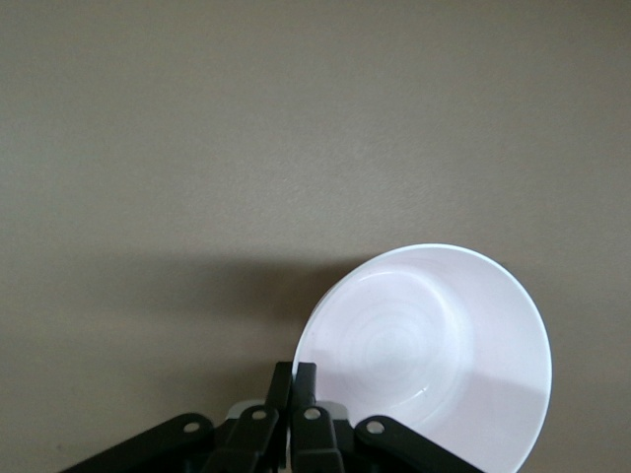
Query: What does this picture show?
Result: A black robotic gripper is at the rim of a white, round, open container against a plain grey-beige surface.
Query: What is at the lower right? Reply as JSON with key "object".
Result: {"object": "white cup or bowl"}
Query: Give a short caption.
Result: Gripper at a white container's rim
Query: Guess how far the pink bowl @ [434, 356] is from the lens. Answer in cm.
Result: 20.3 centimeters from the camera.
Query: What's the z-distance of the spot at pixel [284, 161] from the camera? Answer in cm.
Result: About 21.0 centimeters.
